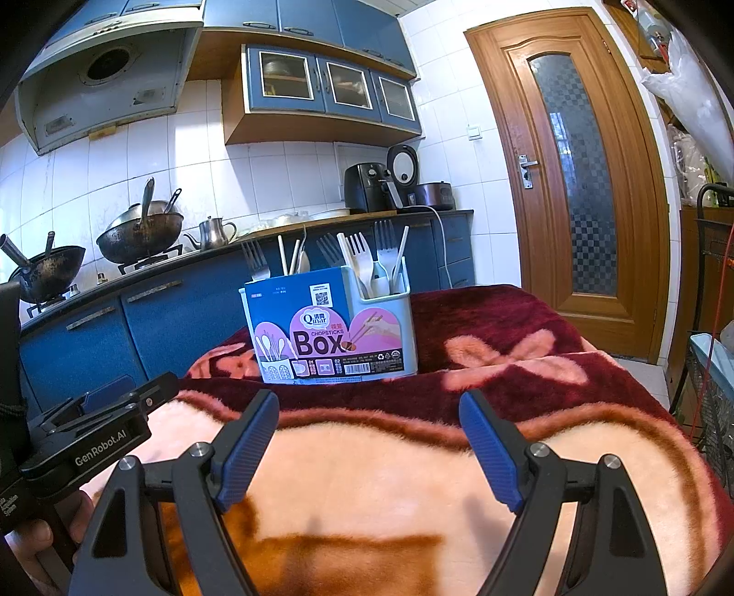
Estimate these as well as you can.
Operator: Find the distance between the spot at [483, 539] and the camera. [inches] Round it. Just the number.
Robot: 4
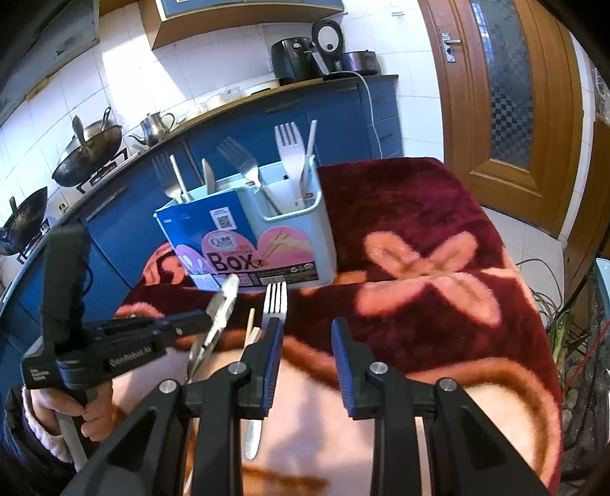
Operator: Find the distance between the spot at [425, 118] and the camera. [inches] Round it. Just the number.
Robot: 42
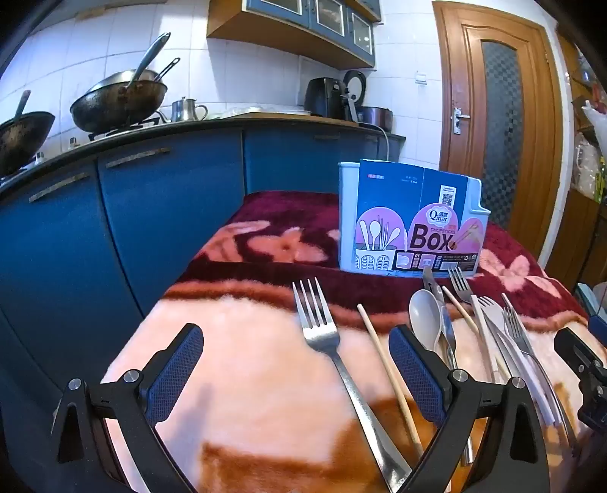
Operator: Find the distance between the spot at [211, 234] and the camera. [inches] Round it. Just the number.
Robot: 23
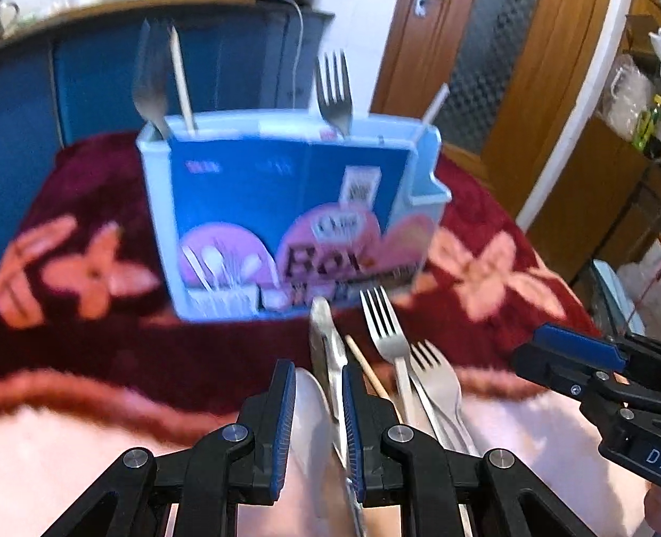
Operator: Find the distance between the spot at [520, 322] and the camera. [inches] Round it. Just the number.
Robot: 10
